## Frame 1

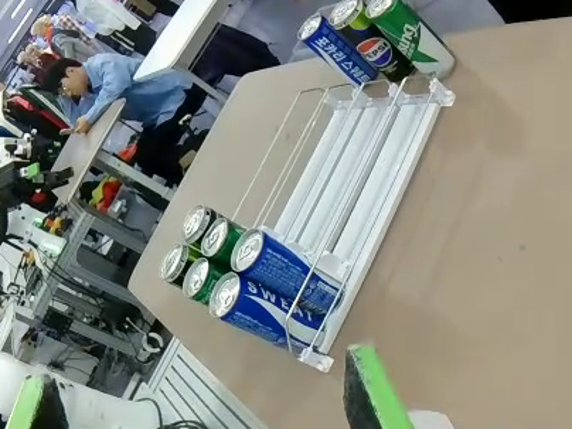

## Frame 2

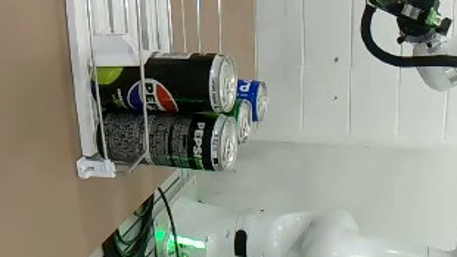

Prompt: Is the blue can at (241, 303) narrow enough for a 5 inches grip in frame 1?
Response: yes

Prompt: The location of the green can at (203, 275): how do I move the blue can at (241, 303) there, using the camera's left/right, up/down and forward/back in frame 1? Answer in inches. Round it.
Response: left: 2 inches, then up: 1 inch, then forward: 3 inches

